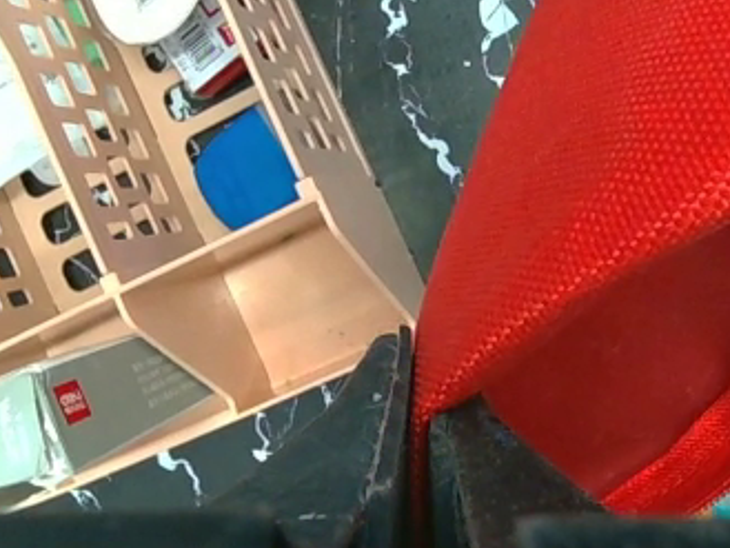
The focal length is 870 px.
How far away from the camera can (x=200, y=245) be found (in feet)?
1.268

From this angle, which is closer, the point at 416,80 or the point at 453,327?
the point at 453,327

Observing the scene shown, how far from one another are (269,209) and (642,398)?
23.7cm

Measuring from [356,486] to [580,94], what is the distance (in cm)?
5.6

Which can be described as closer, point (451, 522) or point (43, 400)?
point (451, 522)

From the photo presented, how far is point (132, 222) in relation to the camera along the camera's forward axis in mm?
342

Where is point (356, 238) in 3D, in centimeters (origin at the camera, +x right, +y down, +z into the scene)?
(-0.3, -1.3, 30.8)

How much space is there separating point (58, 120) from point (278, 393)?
0.464 feet

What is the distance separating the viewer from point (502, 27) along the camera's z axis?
0.354m

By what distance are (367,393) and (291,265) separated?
10.73 inches

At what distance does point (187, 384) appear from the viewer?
340 millimetres

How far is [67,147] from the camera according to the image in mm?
321

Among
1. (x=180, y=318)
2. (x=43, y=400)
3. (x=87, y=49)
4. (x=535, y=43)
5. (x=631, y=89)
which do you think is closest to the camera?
(x=631, y=89)

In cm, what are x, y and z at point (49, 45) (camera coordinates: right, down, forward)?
(-12.1, -8.8, 34.0)

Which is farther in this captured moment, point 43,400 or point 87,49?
point 87,49

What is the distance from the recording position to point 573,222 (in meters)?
0.098

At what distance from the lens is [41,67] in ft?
1.075

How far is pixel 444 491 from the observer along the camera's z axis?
0.286 ft

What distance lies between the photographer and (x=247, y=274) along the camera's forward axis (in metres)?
0.391

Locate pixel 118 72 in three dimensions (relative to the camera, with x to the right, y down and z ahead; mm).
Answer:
(-107, -88, 385)

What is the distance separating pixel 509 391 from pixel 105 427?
18.8 cm

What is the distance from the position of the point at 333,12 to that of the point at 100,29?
3.79 inches

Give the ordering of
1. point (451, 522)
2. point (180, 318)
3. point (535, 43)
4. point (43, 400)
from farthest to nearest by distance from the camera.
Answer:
1. point (180, 318)
2. point (43, 400)
3. point (535, 43)
4. point (451, 522)
